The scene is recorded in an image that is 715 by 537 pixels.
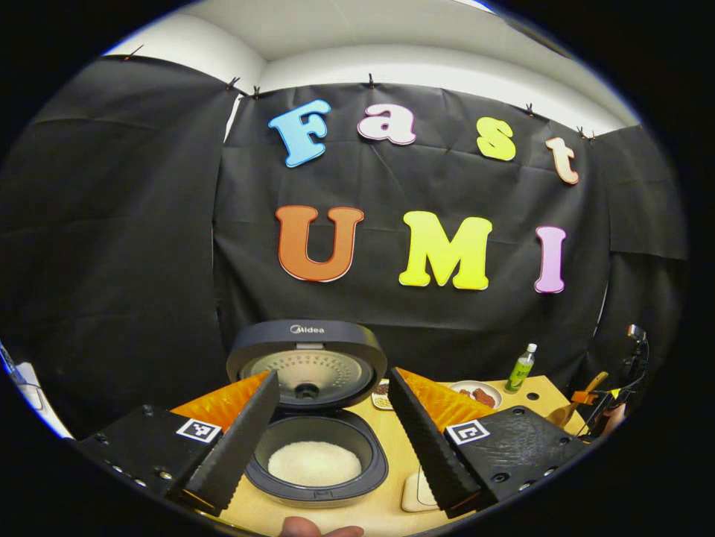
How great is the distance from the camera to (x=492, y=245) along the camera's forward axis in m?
0.73

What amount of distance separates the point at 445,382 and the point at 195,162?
1340 mm

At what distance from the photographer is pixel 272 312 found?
2.605 feet

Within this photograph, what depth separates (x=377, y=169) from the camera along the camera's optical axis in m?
0.74

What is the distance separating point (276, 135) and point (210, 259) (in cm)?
59.6

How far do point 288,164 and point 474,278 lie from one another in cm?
79.7

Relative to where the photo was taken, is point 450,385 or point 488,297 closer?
point 450,385

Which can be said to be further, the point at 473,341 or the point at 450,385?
the point at 473,341

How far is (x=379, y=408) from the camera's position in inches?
20.79

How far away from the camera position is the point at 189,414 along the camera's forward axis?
2.63 inches

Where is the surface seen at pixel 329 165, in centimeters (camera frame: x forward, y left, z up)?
(74.7, 9.2, 40.6)

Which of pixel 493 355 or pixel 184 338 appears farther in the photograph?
pixel 493 355

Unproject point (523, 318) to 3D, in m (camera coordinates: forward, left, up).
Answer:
(0.738, -0.650, -0.215)

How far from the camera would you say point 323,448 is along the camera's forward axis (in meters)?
0.32

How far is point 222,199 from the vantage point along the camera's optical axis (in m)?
0.76

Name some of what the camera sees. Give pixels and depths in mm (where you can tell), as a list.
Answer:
- wooden table (392, 454)
- rice cooker (313, 418): 319 mm
- small cream-coloured dish (416, 491)

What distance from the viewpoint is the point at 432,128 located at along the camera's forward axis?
69.9 cm

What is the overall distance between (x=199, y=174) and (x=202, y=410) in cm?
90.6
